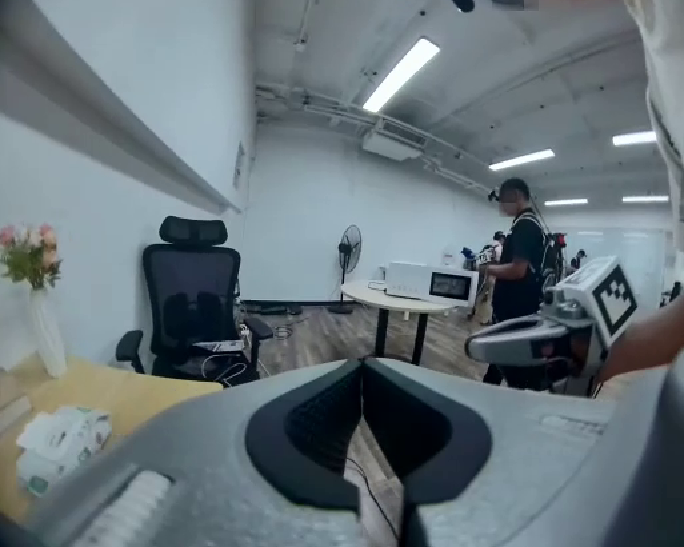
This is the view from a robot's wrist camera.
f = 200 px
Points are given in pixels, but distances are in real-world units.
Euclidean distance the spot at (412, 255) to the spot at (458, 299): 9.3 ft
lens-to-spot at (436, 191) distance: 12.9 ft
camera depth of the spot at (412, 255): 13.1 ft
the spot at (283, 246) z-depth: 10.9 ft
